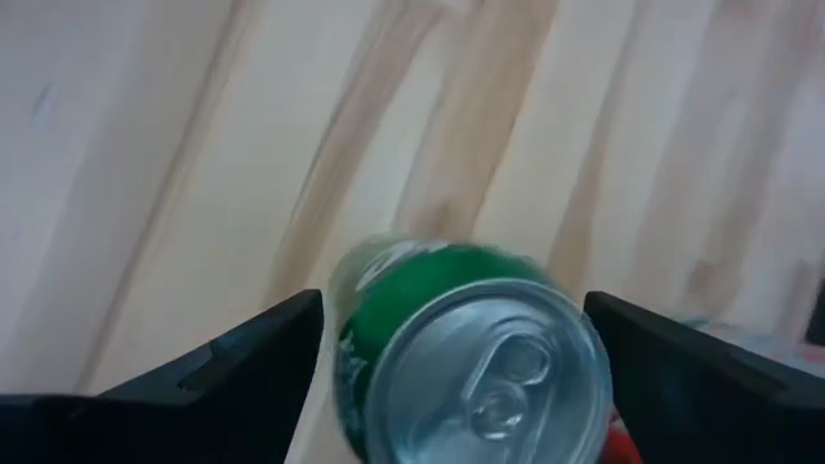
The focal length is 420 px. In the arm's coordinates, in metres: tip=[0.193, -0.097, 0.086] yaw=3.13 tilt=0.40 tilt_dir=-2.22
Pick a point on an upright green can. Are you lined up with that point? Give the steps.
Upright green can: at (471, 340)
Going straight down, the gripper lands at: (454, 309)
Error right in the picture ≈ -0.006 m (as if seen from straight overhead; perspective puts the point's pixel right of the landing spot)
Error up in the picture ≈ -0.001 m
Picture right, in the arm's axes = (cos(yaw), sin(yaw)) = (cos(3.13), sin(3.13)) = (-1.000, 0.012)
Picture up, in the arm's axes = (-sin(yaw), cos(yaw)) = (-0.012, -1.000)
Move = error right * picture right + error up * picture up = -0.006 * (-1.000, 0.012) + (-0.001) * (-0.012, -1.000) = (0.006, 0.001) m
Goal = tip + move = (0.193, -0.097) + (0.006, 0.001) = (0.199, -0.096) m
Distance to move = sqrt(0.006^2 + 0.001^2) = 0.006 m
Lined up (within 0.02 m)? 0.006 < 0.02, so yes
